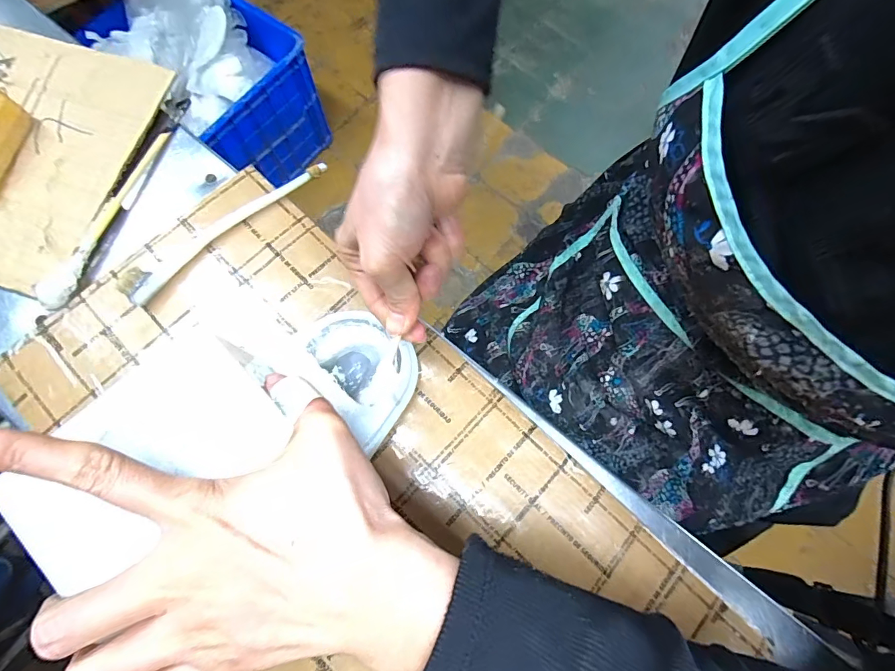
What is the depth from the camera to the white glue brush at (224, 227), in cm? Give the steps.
Opposite edges: (133, 301), (319, 163)
Real span across the line of sight: about 17.2 cm
Span in pixels = sqrt((319 - 133)^2 + (301 - 163)^2) = 232 px
Focal length: about 430 px
Distance = focal length * real span / span in pixels = 430 * 17.2 / 232 = 31.9 cm
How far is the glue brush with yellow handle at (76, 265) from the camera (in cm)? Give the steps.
Opposite edges: (186, 101), (43, 307)
Real span across the line of sight: about 19.3 cm
Span in pixels = sqrt((186 - 43)^2 + (307 - 101)^2) = 251 px
Distance = focal length * real span / span in pixels = 430 * 19.3 / 251 = 33.1 cm
